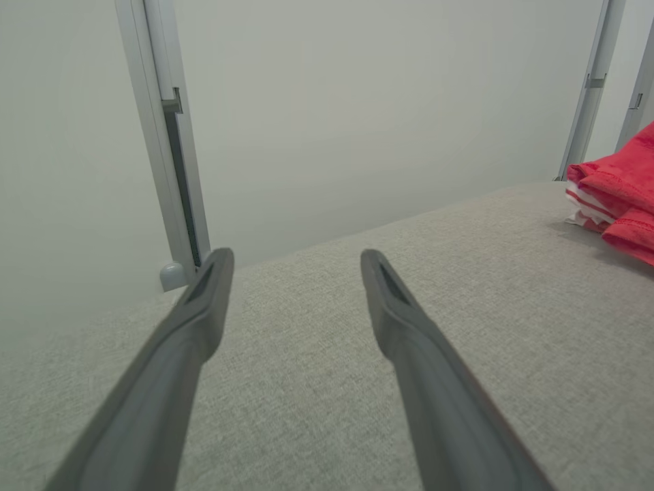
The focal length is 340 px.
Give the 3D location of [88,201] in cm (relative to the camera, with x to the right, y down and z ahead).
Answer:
(-33.6, -6.2, 44.2)

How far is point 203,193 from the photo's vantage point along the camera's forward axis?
1.718 ft

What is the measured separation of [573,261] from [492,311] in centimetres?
10.7

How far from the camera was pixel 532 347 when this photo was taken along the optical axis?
7.54 inches

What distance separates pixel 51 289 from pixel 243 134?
1.214ft

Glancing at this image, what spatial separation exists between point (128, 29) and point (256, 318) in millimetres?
415

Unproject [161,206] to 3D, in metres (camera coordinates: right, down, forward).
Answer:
(-0.258, -0.060, 0.500)

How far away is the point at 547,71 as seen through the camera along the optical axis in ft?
2.71

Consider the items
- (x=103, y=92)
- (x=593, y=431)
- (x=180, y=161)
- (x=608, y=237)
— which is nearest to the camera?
(x=593, y=431)

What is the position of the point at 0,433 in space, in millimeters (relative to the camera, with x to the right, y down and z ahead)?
(-164, 95, 151)

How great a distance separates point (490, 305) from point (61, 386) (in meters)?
0.27

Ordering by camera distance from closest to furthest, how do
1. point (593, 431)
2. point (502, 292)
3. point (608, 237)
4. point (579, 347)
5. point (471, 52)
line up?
point (593, 431)
point (579, 347)
point (502, 292)
point (608, 237)
point (471, 52)

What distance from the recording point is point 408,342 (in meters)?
0.08

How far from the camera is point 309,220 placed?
652mm

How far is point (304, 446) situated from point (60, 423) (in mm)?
124

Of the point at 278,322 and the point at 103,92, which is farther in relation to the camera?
the point at 103,92

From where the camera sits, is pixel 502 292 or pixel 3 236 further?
pixel 3 236

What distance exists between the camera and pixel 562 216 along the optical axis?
0.35 meters

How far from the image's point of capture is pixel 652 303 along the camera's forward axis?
22.3cm

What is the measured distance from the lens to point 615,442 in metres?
0.14

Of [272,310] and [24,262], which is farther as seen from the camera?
[24,262]

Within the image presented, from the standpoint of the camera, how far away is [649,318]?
0.21 meters

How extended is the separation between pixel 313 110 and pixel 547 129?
2.393 ft
